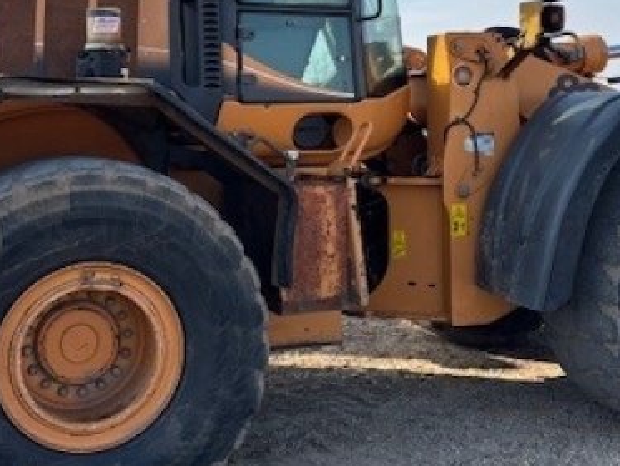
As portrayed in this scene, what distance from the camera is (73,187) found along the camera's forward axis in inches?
140

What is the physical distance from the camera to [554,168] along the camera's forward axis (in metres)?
4.57

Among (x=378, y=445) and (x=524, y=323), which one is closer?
(x=378, y=445)

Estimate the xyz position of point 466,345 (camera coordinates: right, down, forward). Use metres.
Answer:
(0.96, 0.68, 6.43)

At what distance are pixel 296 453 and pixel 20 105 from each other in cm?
187

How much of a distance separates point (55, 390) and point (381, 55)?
2223mm

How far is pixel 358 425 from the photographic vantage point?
4.85m

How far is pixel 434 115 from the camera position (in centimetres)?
504

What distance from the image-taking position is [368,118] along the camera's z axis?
15.9 ft

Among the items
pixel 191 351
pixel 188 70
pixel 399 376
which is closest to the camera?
pixel 191 351

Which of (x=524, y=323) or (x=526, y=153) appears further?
(x=524, y=323)

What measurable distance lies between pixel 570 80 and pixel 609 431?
5.80 feet

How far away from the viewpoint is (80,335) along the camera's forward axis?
373 cm

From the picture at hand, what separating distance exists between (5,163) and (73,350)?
0.89 meters

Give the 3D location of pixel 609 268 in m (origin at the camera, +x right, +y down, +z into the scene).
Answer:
(1.29, 0.15, 4.51)

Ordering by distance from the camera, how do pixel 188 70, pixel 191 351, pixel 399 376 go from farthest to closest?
pixel 399 376, pixel 188 70, pixel 191 351

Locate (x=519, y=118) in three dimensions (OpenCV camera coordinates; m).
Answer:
(1.03, -0.56, 5.10)

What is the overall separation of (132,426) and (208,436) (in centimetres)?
27

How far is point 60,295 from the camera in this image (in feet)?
11.8

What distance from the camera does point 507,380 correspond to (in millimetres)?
5669

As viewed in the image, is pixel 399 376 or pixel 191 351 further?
pixel 399 376

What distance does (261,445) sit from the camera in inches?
180

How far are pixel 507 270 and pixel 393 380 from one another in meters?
1.29
